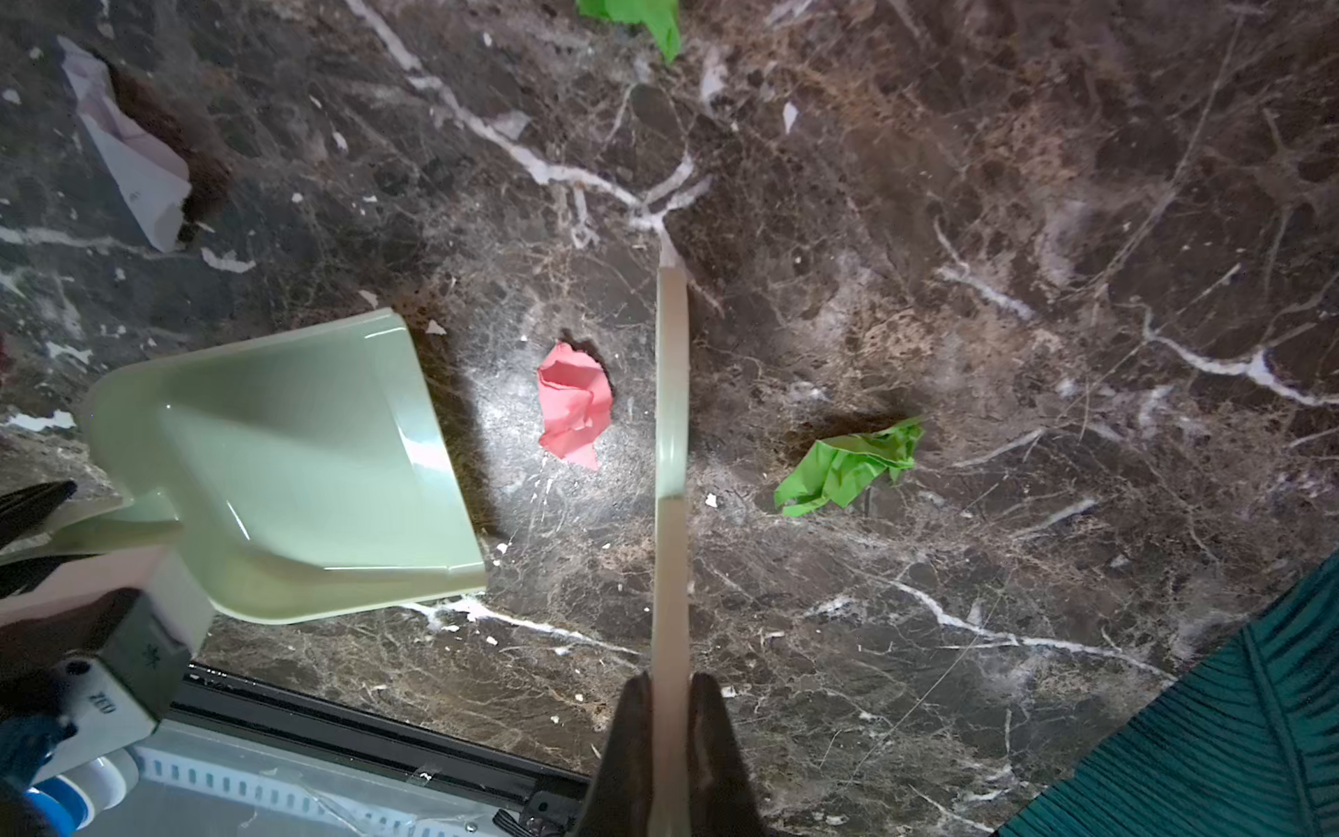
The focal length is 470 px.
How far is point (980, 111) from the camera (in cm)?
17.2
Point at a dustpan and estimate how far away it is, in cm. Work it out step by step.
Position in the image: (267, 448)
Edge pixels: (218, 347), (279, 622)
Apparent size = sqrt((279 - 218)^2 + (622 - 347)^2) = 282 px
Physical size: about 12.3 cm
Distance = focal length * physical size / apparent size = 470 * 12.3 / 282 = 20.5 cm
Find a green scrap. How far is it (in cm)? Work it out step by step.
Position in the image: (844, 463)
Edge pixels: (777, 487), (913, 454)
Apparent size = sqrt((913 - 777)^2 + (487 - 454)^2) = 140 px
Physical size: about 6.0 cm
Distance = focal length * physical size / apparent size = 470 * 6.0 / 140 = 20.1 cm
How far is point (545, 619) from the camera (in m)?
0.274
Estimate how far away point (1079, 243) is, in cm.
18.9
